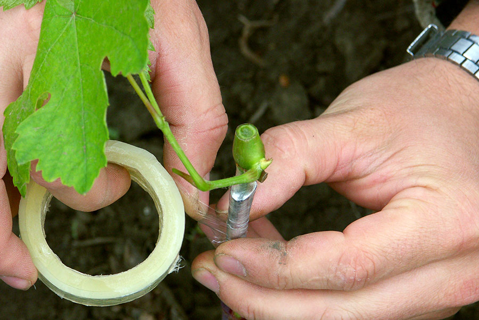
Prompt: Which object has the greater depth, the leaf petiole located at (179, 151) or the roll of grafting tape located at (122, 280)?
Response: the roll of grafting tape

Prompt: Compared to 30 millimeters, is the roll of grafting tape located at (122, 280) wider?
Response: yes

